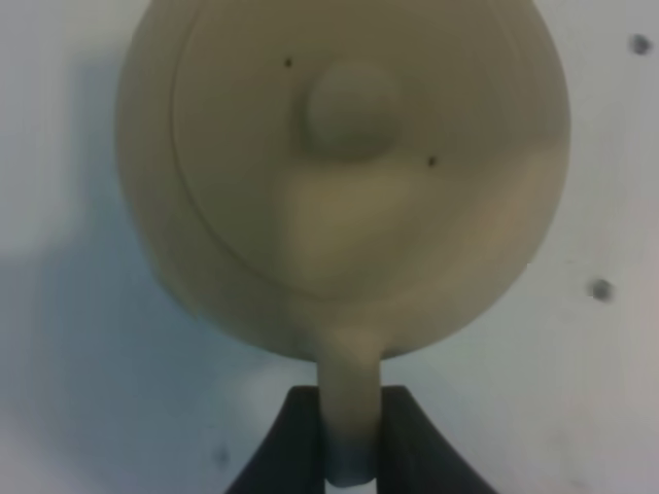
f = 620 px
The range from the camera to point (582, 237) is 24.4 centimetres.
Measured from the camera, point (563, 479) is 25.5 centimetres away.
The range from the camera to point (489, 436) is 26.1 centimetres.
The segment joining point (103, 342) and point (97, 255) has a length of 4.0 centimetres.
From the lens, point (97, 255) is about 28.3 centimetres away.
The vector from point (489, 436) to point (563, 479) has a length of 3.3 centimetres.
